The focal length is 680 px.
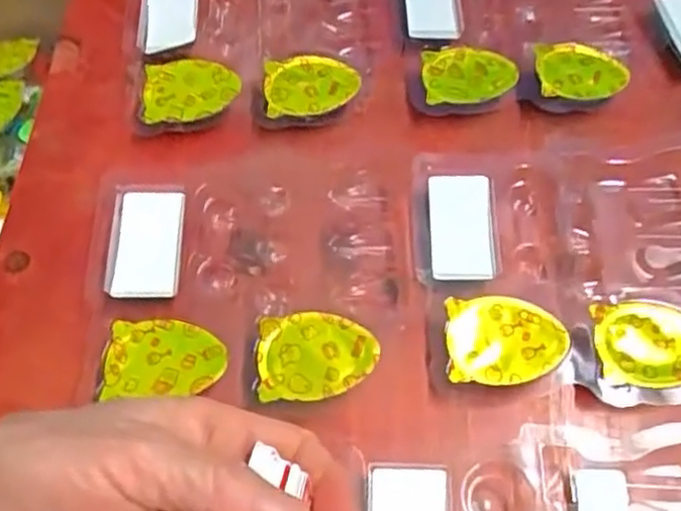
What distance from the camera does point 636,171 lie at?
0.353 m

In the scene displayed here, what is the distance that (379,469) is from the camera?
0.905 feet

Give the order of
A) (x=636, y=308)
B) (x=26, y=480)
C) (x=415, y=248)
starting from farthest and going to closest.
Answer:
(x=415, y=248) > (x=636, y=308) > (x=26, y=480)

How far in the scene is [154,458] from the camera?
0.668ft

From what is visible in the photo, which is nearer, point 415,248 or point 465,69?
point 415,248

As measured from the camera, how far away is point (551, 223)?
0.345 metres

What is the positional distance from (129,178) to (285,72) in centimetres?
10.1

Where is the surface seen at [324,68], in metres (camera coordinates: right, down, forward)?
(-0.009, -0.102, 0.371)

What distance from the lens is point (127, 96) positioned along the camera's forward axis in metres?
0.378

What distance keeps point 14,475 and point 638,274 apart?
0.281 m

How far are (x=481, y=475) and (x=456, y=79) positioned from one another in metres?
0.211

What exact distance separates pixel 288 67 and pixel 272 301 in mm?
133

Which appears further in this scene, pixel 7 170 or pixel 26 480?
pixel 7 170

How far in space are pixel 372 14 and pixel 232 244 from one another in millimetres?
179

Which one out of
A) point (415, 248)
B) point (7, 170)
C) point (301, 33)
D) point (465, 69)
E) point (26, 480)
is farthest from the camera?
point (7, 170)

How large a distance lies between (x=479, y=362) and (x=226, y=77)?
19.9cm

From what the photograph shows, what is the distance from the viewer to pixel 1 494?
19.4cm

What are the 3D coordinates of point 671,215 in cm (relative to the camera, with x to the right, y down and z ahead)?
(16.8, -2.0, 34.6)

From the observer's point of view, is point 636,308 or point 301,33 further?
point 301,33

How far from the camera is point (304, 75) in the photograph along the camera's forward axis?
36.9cm

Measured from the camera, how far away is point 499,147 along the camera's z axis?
1.143 feet

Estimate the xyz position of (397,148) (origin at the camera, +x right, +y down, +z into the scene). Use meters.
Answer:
(0.030, -0.055, 0.353)

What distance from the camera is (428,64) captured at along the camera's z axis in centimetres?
37.8
